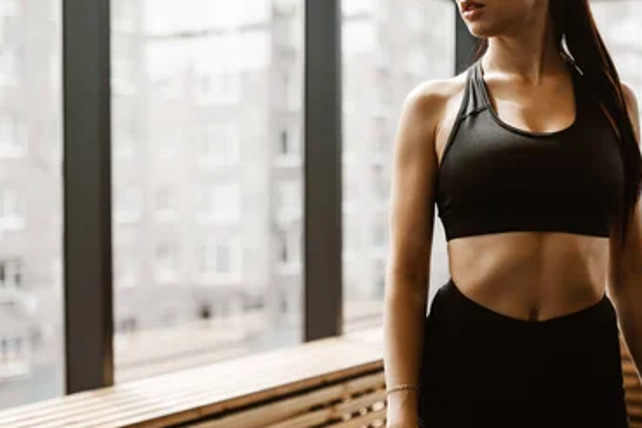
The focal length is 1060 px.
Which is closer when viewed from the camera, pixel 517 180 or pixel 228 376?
pixel 517 180

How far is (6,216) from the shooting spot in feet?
9.96

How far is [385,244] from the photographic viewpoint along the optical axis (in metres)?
4.68

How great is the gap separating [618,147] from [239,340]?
2.51m

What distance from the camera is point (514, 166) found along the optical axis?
148cm

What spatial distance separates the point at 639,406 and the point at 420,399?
3566mm

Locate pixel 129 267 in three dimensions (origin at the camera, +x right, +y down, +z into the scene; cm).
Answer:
(-61, 17, 340)

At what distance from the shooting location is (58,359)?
128 inches

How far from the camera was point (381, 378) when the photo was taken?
3.86 m

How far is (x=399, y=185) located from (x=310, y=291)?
2740mm

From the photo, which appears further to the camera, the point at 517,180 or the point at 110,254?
the point at 110,254

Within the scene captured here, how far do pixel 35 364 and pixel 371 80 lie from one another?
6.75 feet

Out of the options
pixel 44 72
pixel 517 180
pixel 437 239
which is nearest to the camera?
pixel 517 180

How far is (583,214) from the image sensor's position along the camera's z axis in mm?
1506

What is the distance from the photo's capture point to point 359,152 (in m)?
4.54

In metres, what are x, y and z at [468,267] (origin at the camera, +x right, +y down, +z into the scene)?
(0.22, 0.08, 1.54)

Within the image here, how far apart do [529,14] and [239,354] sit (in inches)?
101

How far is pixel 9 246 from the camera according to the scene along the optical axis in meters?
3.05

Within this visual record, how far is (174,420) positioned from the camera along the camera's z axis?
118 inches

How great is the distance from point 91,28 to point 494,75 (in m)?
1.83

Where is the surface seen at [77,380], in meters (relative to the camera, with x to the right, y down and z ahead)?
(-0.74, 0.51, 3.25)

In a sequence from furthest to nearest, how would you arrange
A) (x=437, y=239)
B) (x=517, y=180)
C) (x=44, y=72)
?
(x=437, y=239)
(x=44, y=72)
(x=517, y=180)

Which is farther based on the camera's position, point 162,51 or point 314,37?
point 314,37
